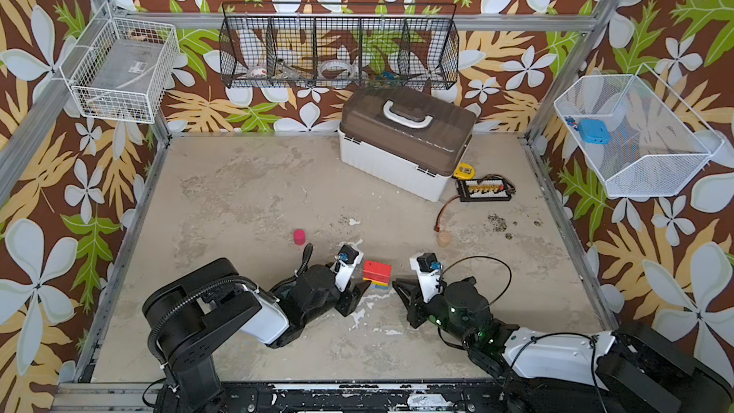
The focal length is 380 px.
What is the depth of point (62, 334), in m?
0.796
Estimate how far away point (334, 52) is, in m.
1.003
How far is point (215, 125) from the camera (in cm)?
123.9
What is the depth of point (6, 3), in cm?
64.9
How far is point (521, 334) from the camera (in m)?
0.628
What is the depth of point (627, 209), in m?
0.873
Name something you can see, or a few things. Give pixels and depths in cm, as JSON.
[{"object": "yellow tape measure", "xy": [464, 171], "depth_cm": 111.2}, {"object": "blue object in basket", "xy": [594, 131], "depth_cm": 87.2}, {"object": "white toolbox brown lid", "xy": [410, 140], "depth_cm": 96.4}, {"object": "black wire basket", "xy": [271, 44], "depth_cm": 98.5}, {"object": "black base rail", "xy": [482, 405], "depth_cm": 76.0}, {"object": "red black power cable", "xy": [436, 228], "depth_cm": 101.2}]
